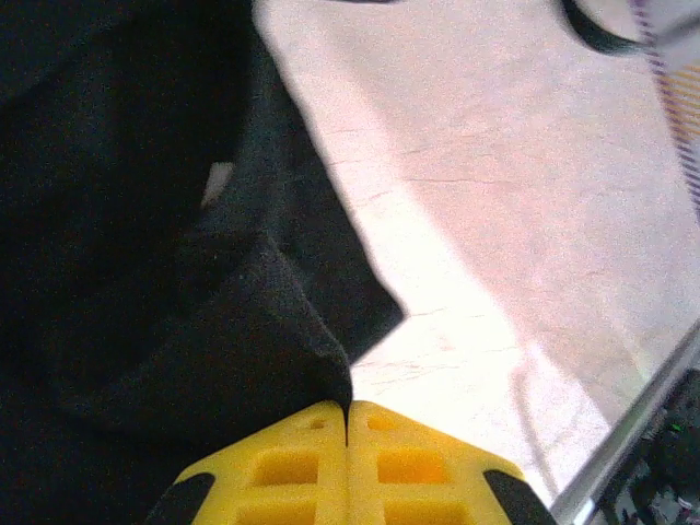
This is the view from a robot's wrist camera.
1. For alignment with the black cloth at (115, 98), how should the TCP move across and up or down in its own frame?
9.6 cm to the left, then 5.6 cm up
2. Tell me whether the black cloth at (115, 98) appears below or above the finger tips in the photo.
above
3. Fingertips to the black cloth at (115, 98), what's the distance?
approx. 16.5 cm
